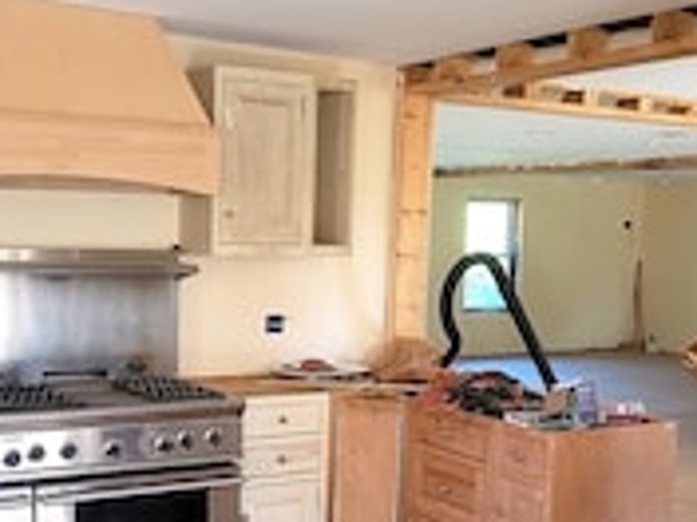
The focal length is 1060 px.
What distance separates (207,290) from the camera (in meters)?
4.57

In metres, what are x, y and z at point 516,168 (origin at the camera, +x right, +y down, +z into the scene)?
(1.74, -0.95, 11.58)

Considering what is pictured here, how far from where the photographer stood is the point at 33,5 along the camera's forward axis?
3.76 metres

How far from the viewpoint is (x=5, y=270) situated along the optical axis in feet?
13.1

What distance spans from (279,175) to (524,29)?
1115 millimetres

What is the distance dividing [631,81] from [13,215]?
3.07 m

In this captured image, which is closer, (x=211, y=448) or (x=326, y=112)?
(x=211, y=448)

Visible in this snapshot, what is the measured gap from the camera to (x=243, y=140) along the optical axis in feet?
14.2

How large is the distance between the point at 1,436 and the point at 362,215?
2.08m

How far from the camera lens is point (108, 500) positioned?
3731mm

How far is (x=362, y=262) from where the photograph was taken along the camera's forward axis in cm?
500

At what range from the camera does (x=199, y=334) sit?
180 inches

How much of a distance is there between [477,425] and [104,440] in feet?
4.53

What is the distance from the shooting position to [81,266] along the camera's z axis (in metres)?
4.05

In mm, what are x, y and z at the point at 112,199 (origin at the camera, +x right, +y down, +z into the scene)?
(-978, -241, 4296)

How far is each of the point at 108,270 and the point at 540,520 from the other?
75.3 inches

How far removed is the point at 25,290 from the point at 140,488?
0.93 meters

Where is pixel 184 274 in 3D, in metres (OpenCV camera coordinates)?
(-0.70, 0.07, 4.36)

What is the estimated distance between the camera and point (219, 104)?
4.26 m
